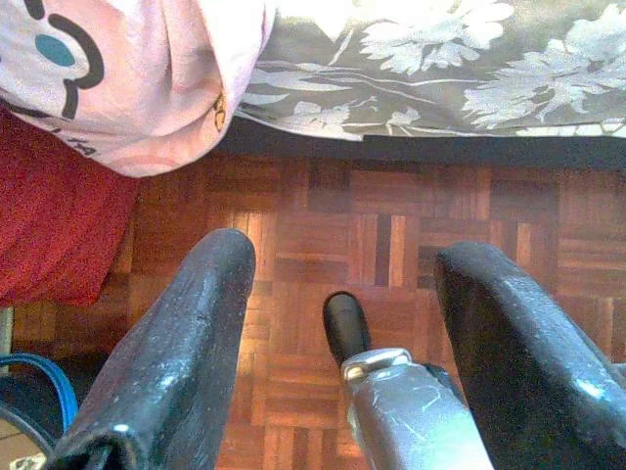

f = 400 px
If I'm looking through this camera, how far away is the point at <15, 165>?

The point at <15, 165> sits 42.6 centimeters from the camera.

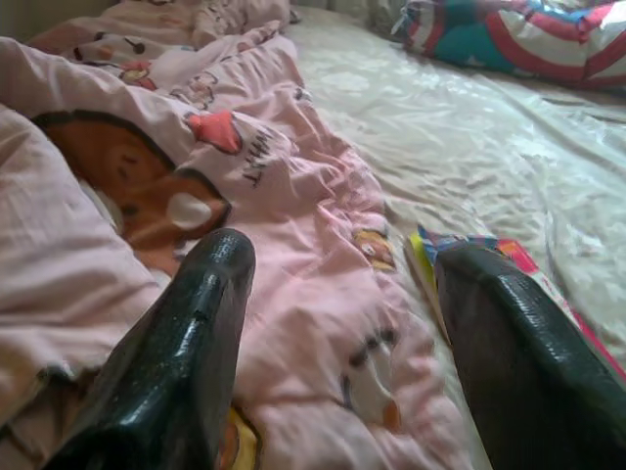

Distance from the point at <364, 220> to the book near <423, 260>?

Between the book near <423, 260> and the point at <364, 220>, the distance is 7.7 centimeters.

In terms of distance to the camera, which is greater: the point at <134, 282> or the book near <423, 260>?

Between the point at <134, 282> and the book near <423, 260>, the object deeper in the scene is the book near <423, 260>.

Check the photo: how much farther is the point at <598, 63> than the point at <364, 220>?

Along the optical axis, the point at <598, 63> lies beyond the point at <364, 220> by 57.9 centimeters.

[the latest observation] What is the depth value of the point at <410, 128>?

The z-distance from the camera to the point at <410, 128> is 70.9 centimeters.

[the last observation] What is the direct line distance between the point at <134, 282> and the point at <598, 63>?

A string stretched from the point at <134, 282> to the point at <598, 63> would measure 123.7 centimeters.

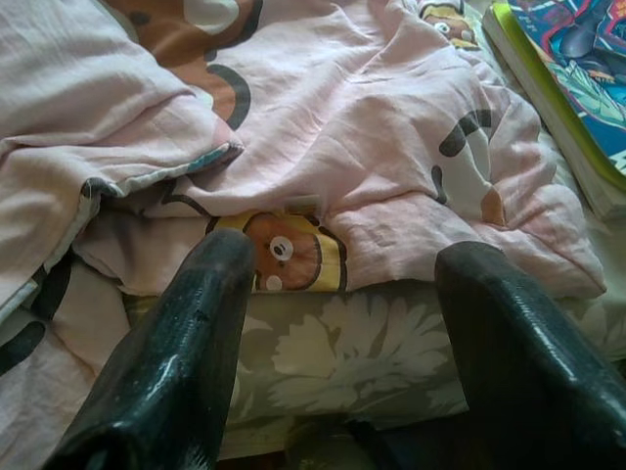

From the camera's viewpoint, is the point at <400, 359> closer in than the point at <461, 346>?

no

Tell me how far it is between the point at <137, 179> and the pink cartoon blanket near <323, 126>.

The real-world distance between the point at <137, 179> and the pink cartoon blanket near <323, 126> is approximately 11.8 centimeters.

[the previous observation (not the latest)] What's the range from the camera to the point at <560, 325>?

The distance between the lens and the point at <560, 325> is 6.3 centimeters.

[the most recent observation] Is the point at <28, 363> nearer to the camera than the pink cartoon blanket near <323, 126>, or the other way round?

Looking at the pink cartoon blanket near <323, 126> and the point at <28, 363>, what sits nearer the lens is the point at <28, 363>.

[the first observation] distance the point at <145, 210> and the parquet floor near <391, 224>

The parquet floor near <391, 224> lies at a distance from the point at <145, 210> of about 44.8 centimeters.

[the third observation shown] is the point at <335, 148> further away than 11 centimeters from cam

yes

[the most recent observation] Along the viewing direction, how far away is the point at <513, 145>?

The camera is separated from the point at <513, 145> by 23.5 centimeters.

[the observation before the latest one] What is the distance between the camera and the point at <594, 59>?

The point at <594, 59> lies at roughly 101.2 centimeters from the camera.

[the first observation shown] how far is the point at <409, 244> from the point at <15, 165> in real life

The direct distance between the point at <15, 165> and the point at <409, 244> works out to 58.0 centimeters.

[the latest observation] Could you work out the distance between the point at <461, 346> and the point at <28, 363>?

The distance separating the point at <461, 346> and the point at <28, 363> is roughly 19.3 centimeters.

